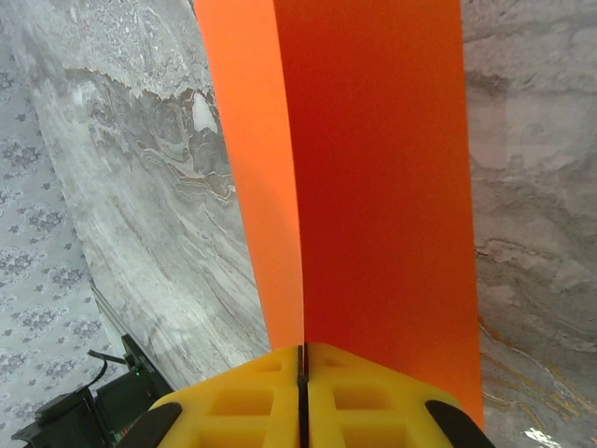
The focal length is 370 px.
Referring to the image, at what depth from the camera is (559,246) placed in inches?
2.94

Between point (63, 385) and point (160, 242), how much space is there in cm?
64.2

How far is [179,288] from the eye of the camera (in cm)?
28.0

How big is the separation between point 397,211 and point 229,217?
0.113 m

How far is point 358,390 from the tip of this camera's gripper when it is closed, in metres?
0.025

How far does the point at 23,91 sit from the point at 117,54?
0.495 m

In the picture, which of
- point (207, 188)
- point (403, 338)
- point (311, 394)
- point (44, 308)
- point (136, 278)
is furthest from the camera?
point (44, 308)

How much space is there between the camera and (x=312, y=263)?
0.090 m

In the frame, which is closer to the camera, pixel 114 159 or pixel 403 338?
pixel 403 338

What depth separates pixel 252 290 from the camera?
0.614ft

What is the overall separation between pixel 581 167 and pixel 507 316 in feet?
0.128

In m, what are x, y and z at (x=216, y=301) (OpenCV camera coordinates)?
(-0.052, 0.048, 0.229)

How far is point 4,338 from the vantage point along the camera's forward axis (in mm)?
629

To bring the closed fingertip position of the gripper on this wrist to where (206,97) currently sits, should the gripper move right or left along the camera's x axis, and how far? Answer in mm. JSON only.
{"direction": "left", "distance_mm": 42}

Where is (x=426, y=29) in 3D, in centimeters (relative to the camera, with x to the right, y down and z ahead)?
(2.5, -3.9, 7.2)

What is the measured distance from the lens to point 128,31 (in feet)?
0.654

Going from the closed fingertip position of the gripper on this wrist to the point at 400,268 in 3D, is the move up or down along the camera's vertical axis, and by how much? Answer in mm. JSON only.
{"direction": "up", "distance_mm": 25}

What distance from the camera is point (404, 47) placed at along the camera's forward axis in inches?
2.88

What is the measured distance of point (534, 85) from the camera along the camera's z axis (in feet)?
0.226

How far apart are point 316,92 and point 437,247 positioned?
0.045m

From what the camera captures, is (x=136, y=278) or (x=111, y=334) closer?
(x=136, y=278)

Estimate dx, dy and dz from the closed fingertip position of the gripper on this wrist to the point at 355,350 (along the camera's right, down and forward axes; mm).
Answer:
(13, -3, 1)

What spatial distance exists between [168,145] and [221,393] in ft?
0.562

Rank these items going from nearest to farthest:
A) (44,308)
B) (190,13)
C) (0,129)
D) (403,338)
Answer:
(403,338) < (190,13) < (0,129) < (44,308)

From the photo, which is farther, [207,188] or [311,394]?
[207,188]

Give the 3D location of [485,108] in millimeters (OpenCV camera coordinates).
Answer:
(39, -25, 77)

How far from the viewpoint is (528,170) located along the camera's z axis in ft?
0.244
